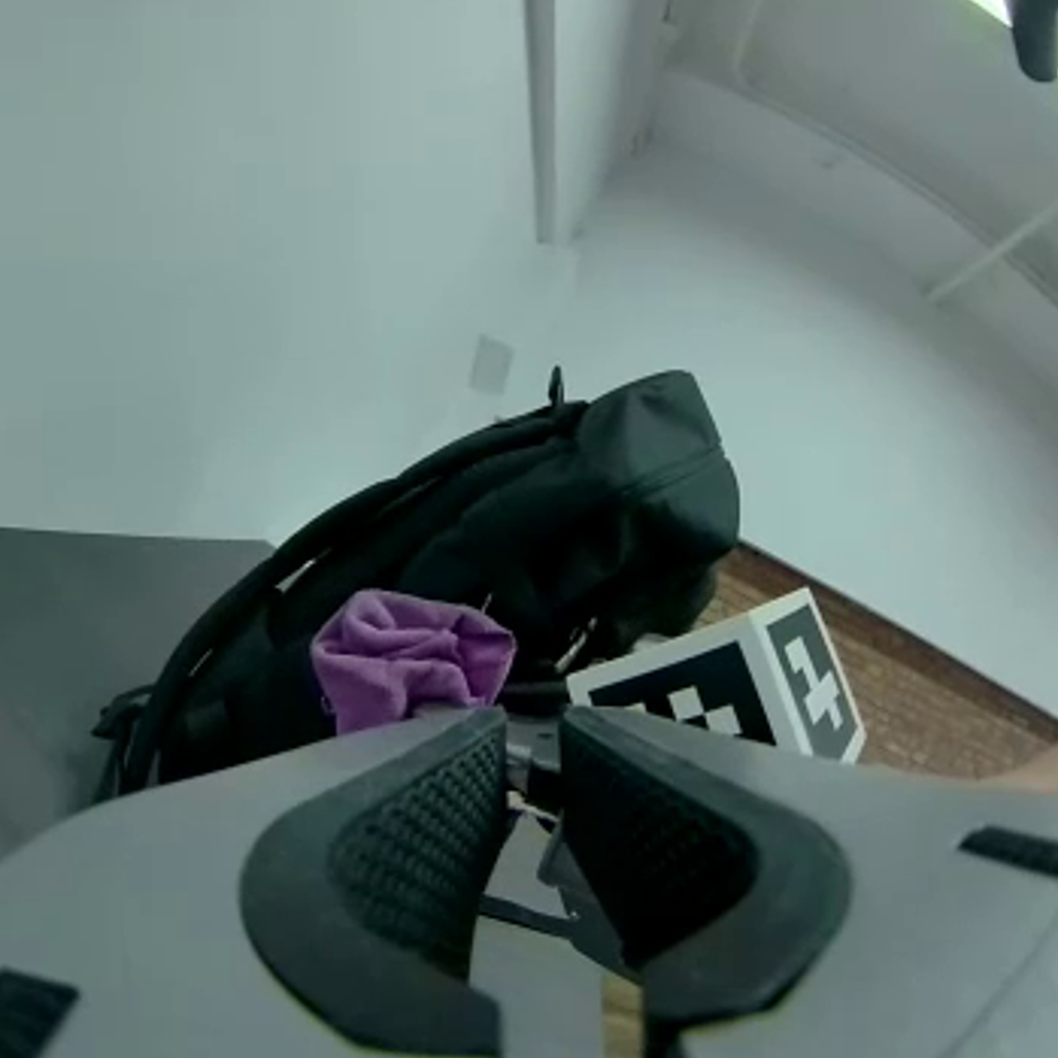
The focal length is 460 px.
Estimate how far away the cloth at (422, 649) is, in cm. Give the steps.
True size ≈ 10.6 cm
Opposite edges: (310, 671), (509, 632)
Size in pixels = sqrt((509 - 310)^2 + (671 - 632)^2) = 203 px
Depth = focal length * true size / size in pixels = 460 * 10.6 / 203 = 24.0 cm
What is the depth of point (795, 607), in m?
0.15
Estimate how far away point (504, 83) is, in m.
0.91
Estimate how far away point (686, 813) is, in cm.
6.5
